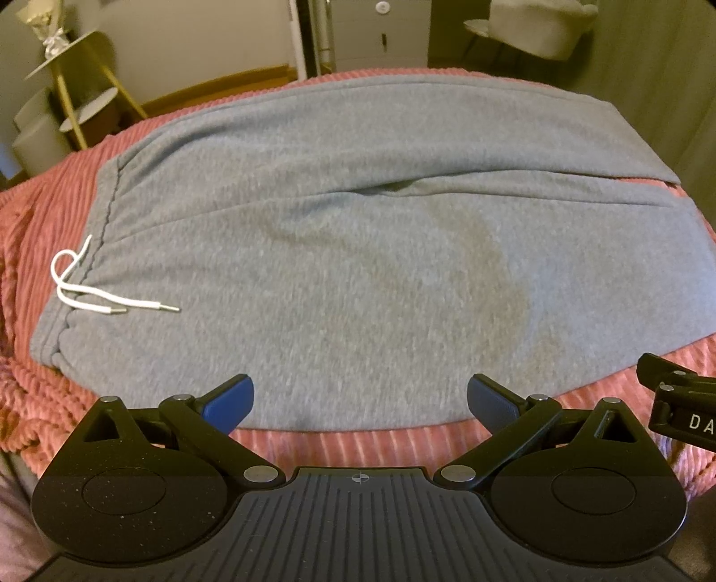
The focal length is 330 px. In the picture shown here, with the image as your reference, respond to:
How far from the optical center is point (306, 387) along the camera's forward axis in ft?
0.804

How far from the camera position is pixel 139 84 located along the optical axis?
1.384m

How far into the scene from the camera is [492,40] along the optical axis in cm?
117.4

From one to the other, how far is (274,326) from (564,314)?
25.5 centimetres

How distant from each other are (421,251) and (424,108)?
25.6 cm

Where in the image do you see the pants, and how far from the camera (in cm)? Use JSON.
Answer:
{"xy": [358, 269], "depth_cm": 29.7}

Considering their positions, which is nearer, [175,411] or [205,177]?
[175,411]

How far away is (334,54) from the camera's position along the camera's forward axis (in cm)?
116.2

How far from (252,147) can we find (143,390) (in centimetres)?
31.1

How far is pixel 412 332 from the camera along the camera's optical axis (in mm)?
268

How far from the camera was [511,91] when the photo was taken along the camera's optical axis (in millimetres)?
451

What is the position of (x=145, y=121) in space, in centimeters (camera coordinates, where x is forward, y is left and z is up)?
(44.4, 38.3, 30.5)

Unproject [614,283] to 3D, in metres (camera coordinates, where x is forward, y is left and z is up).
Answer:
(0.286, -0.270, 0.012)

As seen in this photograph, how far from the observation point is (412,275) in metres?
0.289

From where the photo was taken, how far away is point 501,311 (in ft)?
0.887

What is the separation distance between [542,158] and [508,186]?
0.089 meters

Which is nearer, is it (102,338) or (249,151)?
(102,338)

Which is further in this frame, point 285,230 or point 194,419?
point 285,230
